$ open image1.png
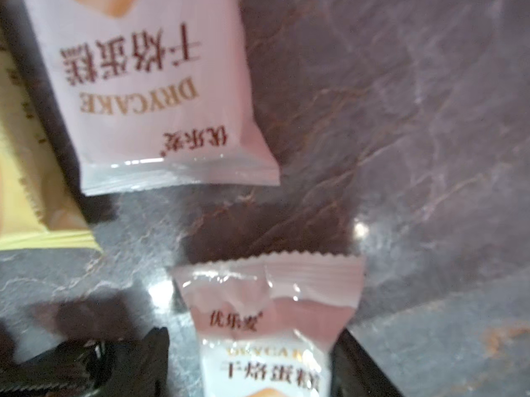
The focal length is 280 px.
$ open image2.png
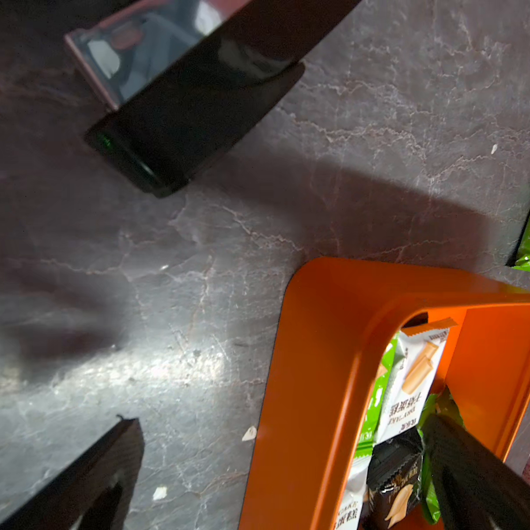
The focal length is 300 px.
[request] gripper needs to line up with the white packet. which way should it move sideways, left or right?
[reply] right
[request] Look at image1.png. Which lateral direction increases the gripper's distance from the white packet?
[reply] right
